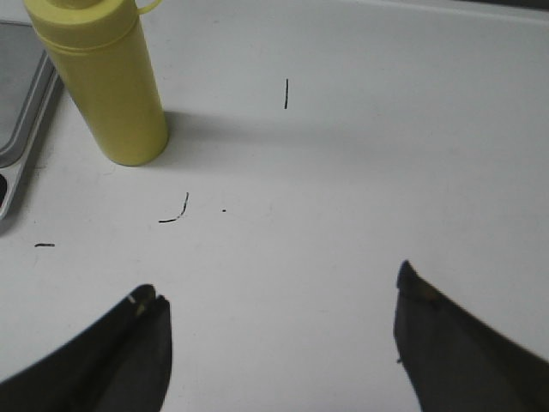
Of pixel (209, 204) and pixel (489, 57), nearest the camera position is pixel (209, 204).
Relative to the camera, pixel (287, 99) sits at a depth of 43.5 centimeters.
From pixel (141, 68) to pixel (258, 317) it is 20.7 centimeters.
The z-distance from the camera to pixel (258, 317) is 33.9 centimeters.
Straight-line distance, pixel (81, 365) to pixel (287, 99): 38.6 centimeters.
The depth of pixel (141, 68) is 29.7 centimeters.
